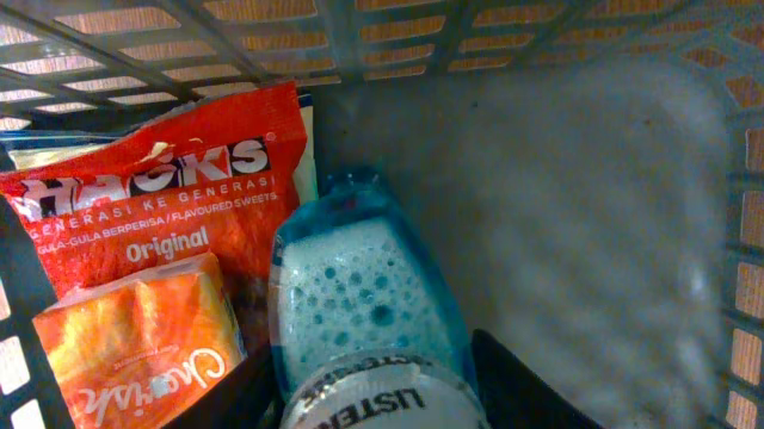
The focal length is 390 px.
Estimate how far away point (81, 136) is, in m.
0.151
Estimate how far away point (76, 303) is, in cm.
12.1
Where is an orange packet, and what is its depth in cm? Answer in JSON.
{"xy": [137, 346], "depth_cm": 12.3}
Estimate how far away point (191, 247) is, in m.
0.137
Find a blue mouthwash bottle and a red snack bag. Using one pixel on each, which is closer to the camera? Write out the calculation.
Blue mouthwash bottle: pixel (352, 286), depth ≈ 8.4 cm
Red snack bag: pixel (143, 203), depth ≈ 13.4 cm
Comparison: 8.4 < 13.4
Closer to the camera: blue mouthwash bottle
